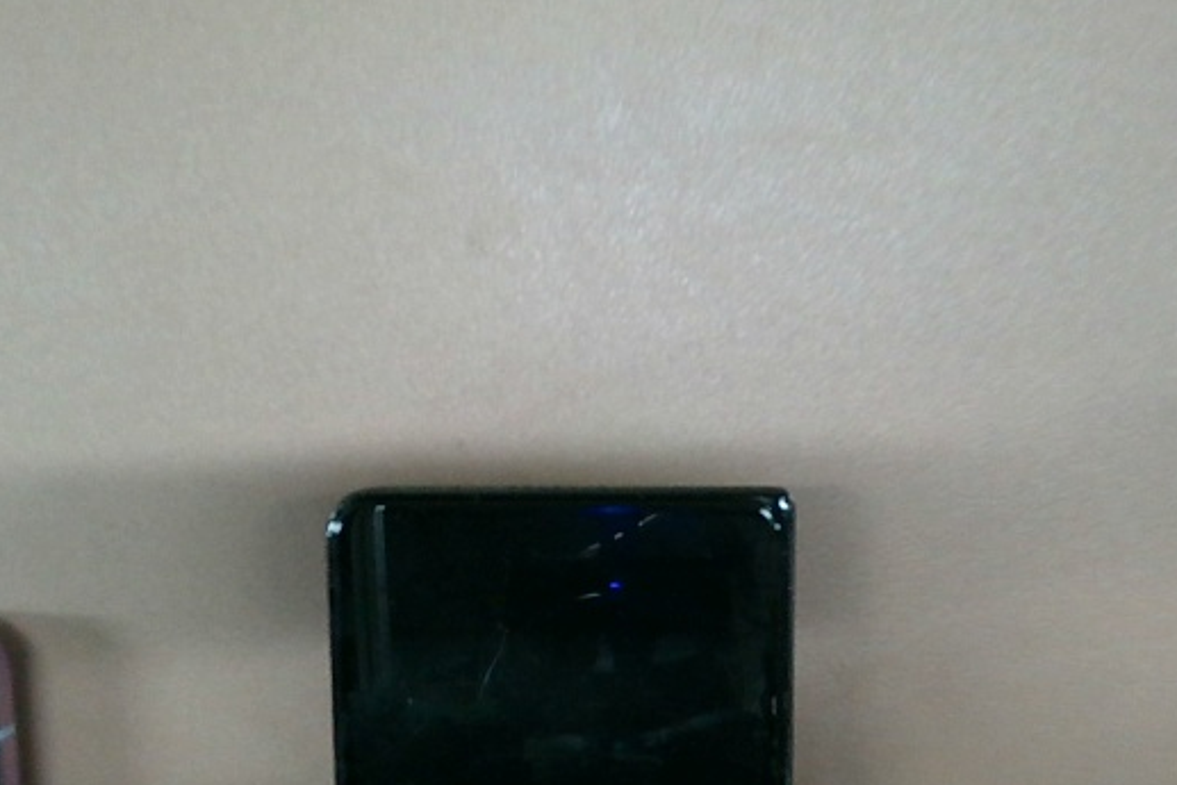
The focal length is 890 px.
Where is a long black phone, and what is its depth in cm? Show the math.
Location: (561, 663)
Edges: (338, 770), (788, 770)
Span in the image = 788 - 338 = 450 px
Actual span ≈ 6.8 cm
Depth = focal length * actual span / span in the image = 890 * 6.8 / 450 = 13.4 cm
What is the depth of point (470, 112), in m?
0.135
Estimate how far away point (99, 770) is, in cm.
15.0
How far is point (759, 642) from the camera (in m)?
0.132
